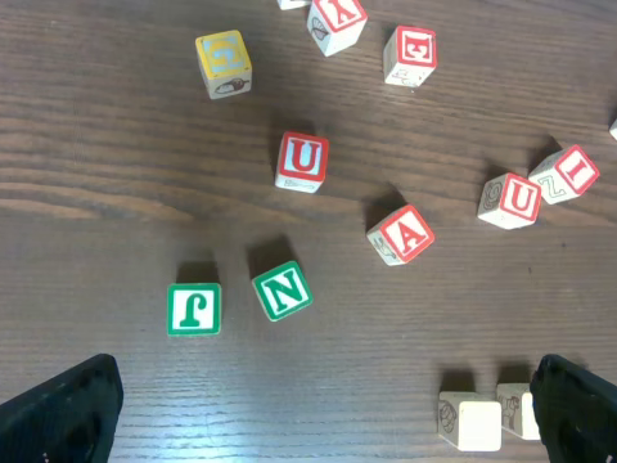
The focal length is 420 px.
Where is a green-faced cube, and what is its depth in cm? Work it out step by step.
Location: (193, 297)
Edges: (167, 309), (220, 309)
Span in pixels = 220 − 167 = 53 px
True span ≈ 3.1 cm
Depth = focal length × true span ÷ span in pixels = 420 × 3.1 ÷ 53 = 24.6 cm
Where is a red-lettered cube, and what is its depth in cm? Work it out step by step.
Location: (401, 236)
Edges: (380, 253), (423, 220)
Span in pixels = √((423 − 380)² + (253 − 220)²) = 54 px
True span ≈ 3.7 cm
Depth = focal length × true span ÷ span in pixels = 420 × 3.7 ÷ 54 = 28.8 cm
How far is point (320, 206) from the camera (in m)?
0.304
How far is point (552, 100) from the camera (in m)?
0.356
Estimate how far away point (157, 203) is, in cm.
28.2
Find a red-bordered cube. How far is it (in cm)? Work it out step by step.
Location: (410, 52)
Edges: (410, 27), (410, 86)
Span in pixels = 86 − 27 = 59 px
True span ≈ 4.2 cm
Depth = focal length × true span ÷ span in pixels = 420 × 4.2 ÷ 59 = 29.9 cm
